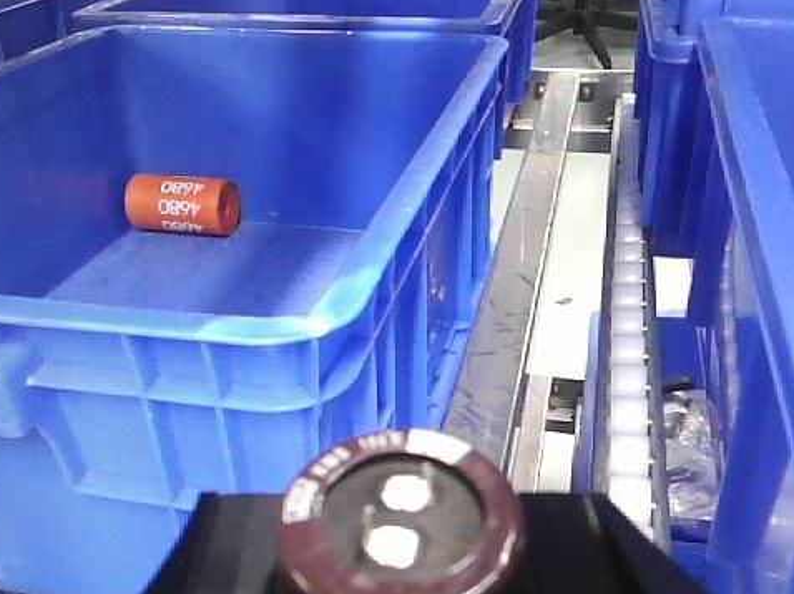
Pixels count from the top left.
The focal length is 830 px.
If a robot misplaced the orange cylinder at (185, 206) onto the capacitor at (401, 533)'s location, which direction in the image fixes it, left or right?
left
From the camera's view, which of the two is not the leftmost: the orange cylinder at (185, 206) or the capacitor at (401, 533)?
the capacitor
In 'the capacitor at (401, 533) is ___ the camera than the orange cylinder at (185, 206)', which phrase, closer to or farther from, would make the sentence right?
closer to
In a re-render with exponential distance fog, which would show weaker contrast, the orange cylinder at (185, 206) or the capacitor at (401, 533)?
the orange cylinder
